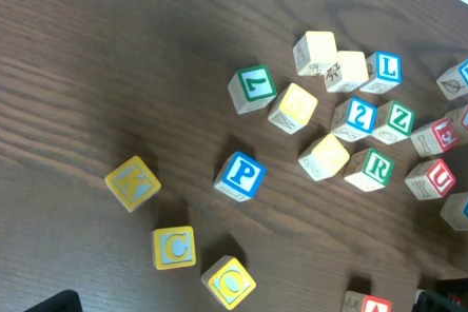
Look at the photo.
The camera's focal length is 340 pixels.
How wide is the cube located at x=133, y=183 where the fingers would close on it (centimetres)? 3.1 cm
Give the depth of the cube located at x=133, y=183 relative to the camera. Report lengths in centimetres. 25.4 cm
